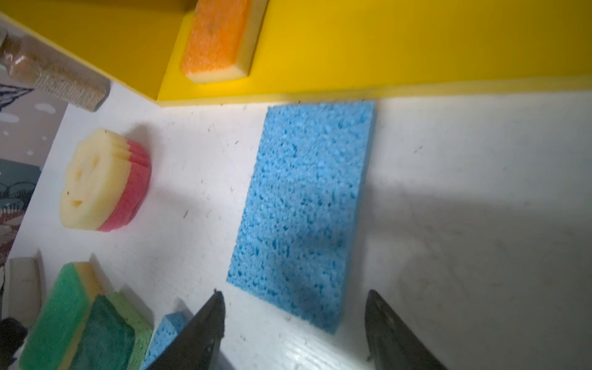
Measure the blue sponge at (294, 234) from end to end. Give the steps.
Actual span ≈ 12.1 cm
Edge pixels: (282, 309), (317, 104)
Span in pixels = sqrt((317 - 282)^2 + (309 - 104)^2) = 208 px
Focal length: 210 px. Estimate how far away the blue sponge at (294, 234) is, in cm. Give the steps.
Depth = focal length * actual span / span in pixels = 210 * 12.1 / 208 = 12.2 cm
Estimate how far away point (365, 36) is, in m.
0.136
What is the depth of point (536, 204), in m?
0.093
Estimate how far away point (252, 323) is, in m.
0.141
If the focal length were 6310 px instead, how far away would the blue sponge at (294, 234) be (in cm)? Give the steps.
Depth = focal length * actual span / span in pixels = 6310 * 12.1 / 208 = 367.1 cm
